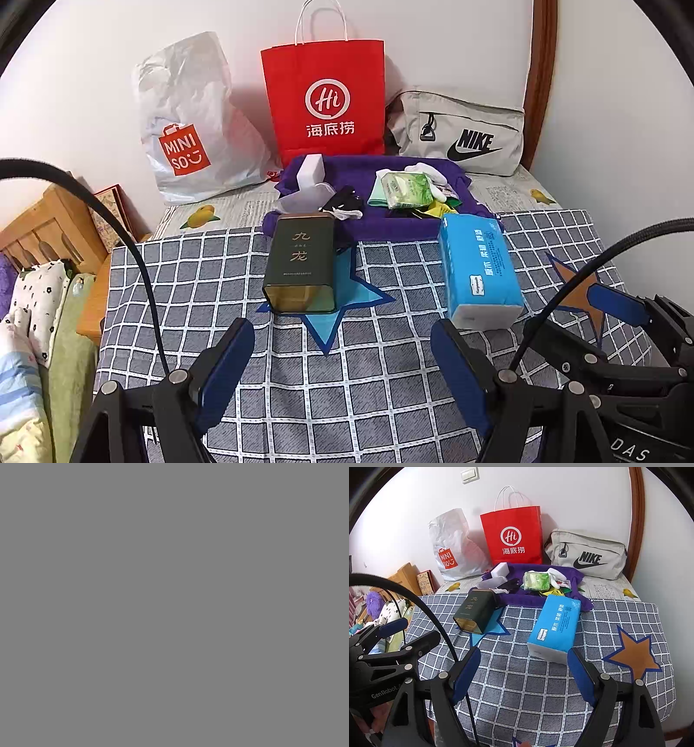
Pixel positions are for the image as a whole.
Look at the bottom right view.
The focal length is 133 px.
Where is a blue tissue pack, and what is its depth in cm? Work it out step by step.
Pixel: (555, 625)
Edge pixels: (536, 622), (575, 634)
Apparent size = √((575 − 536)² + (634 − 622)²) = 41 px
Real size ≈ 8.6 cm
Distance = focal length × real size / apparent size = 133 × 8.6 / 41 = 27.9 cm
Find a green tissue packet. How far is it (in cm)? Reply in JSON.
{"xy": [536, 580], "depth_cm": 38.5}
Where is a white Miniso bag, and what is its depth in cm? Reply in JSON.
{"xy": [452, 546], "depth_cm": 42.9}
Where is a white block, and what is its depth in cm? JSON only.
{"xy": [501, 569], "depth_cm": 48.4}
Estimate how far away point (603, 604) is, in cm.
35.9
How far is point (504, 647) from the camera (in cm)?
30.7
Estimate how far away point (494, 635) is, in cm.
33.9
